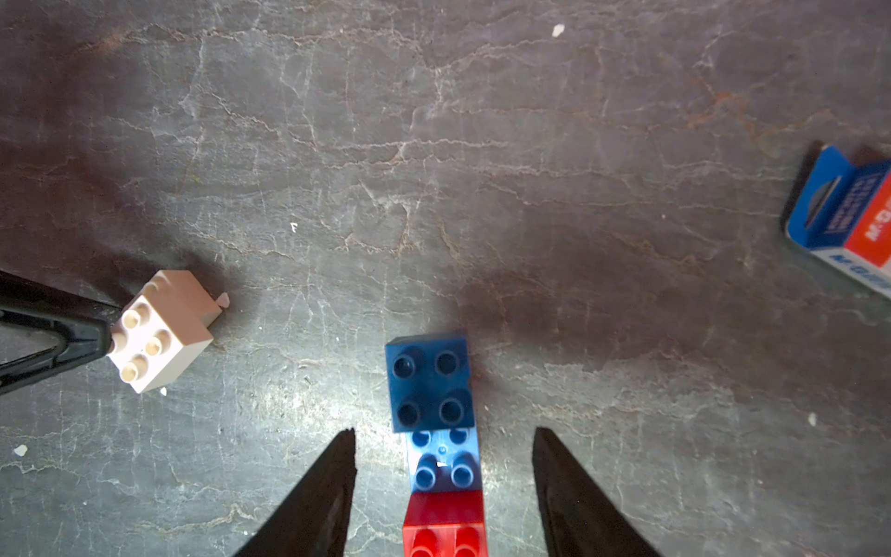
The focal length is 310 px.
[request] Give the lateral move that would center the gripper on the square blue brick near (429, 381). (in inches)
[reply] left 0.2
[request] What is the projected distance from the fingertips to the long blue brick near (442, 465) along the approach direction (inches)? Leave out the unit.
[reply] 0.9
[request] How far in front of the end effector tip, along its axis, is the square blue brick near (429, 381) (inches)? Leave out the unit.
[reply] 1.0
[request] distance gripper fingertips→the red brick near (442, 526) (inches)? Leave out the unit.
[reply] 1.7
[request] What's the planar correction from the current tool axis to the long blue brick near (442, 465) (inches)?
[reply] right 0.0, then down 1.6
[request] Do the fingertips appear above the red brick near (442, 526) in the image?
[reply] yes
